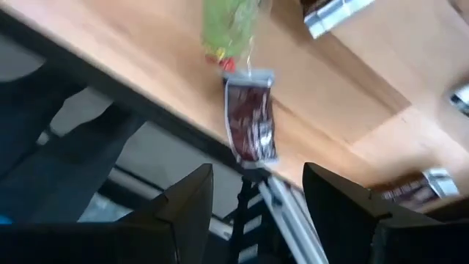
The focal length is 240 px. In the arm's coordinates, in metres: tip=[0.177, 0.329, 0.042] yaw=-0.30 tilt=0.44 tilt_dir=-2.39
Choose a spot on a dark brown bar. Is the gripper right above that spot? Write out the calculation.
Dark brown bar: pixel (250, 120)
Where the gripper would land: (273, 122)
Offset right in the image ≈ -0.013 m
Offset up in the image ≈ 0.001 m
Image right, in the arm's axes = (cos(yaw), sin(yaw)) = (cos(-0.30), sin(-0.30)) = (0.955, -0.296)
Image up, in the arm's axes = (-sin(yaw), cos(yaw)) = (0.296, 0.955)
Move = offset right × image right + offset up × image up = -0.013 × (0.955, -0.296) + 0.001 × (0.296, 0.955) = (-0.012, 0.005) m
Target = tip + move = (0.177, 0.329) + (-0.012, 0.005) = (0.165, 0.334) m
Distance to move = √((-0.012)² + 0.005²) = 0.013 m
Lined up (within 0.02 m)? 0.013 < 0.02, so yes
